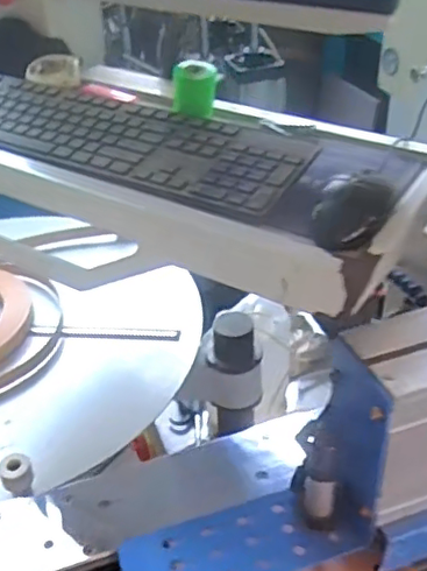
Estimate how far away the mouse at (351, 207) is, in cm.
59.1
